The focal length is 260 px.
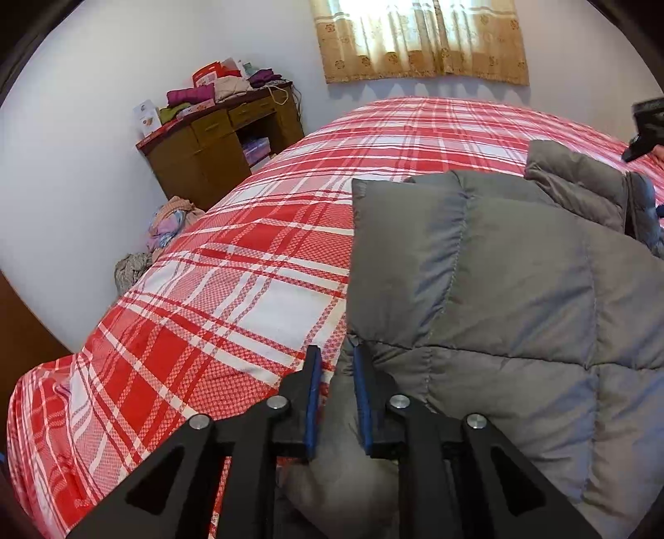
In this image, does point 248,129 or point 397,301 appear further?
point 248,129

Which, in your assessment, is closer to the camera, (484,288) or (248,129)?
(484,288)

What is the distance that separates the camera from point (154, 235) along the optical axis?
1.23m

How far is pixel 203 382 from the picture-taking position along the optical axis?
0.12 meters

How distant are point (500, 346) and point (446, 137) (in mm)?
382

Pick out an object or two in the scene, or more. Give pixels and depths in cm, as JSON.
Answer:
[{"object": "grey jacket", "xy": [518, 290], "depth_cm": 8.4}]

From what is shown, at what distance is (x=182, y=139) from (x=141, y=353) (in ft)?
4.59

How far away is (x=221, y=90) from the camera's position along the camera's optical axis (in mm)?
1182

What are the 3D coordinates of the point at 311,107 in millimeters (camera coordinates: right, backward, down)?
(-199, -1754, -1475)

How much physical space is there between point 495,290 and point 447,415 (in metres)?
0.05

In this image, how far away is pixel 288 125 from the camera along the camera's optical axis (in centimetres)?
170.2

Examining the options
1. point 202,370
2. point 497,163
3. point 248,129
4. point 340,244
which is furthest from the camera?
point 248,129

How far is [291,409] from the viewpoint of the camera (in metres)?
0.07

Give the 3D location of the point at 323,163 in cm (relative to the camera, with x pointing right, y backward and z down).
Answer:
(-1.6, -31.0, -15.8)

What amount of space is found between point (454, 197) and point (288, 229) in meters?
0.13

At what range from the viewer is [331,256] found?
17.0 centimetres

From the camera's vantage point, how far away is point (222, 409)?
0.11 m

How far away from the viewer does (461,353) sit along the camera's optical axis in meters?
0.09
